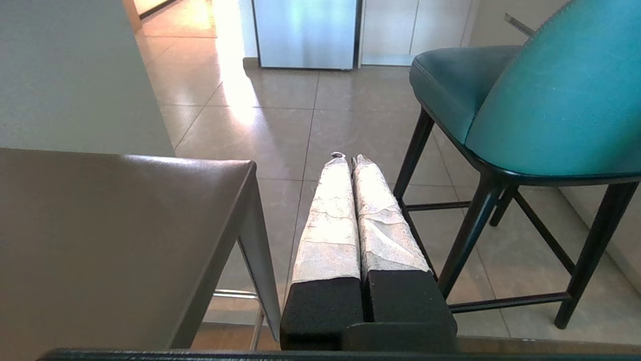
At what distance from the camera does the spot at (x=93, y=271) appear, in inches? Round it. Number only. 13
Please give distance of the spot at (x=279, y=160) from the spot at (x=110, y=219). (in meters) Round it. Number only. 1.08
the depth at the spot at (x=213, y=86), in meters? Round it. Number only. 2.01
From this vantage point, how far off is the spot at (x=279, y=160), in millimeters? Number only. 1446
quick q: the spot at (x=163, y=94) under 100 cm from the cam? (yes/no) No.
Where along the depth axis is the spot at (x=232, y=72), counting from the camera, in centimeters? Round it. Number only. 217
